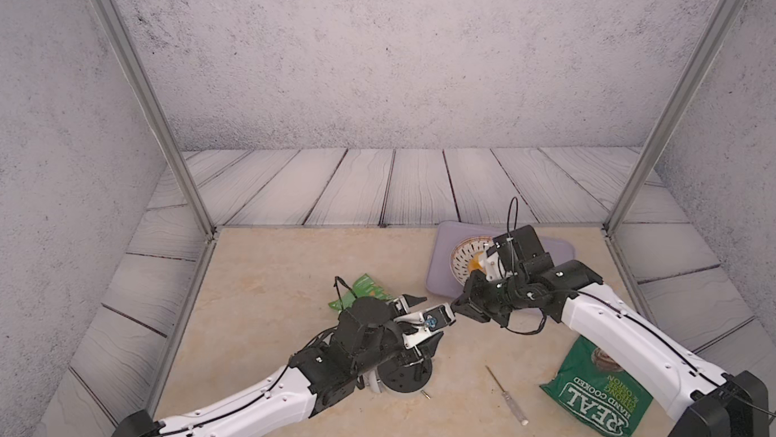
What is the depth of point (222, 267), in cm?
115.9
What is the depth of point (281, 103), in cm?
98.9
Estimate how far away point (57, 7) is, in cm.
71.4
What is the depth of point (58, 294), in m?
0.708
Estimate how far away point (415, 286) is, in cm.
109.8
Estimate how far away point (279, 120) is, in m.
1.024
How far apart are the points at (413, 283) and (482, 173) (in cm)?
34.6
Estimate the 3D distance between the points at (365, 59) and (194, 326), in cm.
73.5
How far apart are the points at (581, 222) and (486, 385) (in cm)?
62.7
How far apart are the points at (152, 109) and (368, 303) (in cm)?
73.1
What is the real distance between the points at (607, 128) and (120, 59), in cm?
109.9
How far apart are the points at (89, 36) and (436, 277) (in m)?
0.885
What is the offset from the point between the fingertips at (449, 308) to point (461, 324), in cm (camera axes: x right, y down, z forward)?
1.7, 2.6, -3.4
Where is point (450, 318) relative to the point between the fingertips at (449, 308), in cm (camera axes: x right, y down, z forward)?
-2.4, -0.4, -16.8
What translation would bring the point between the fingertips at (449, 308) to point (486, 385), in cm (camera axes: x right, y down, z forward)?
9.5, 18.0, 10.7
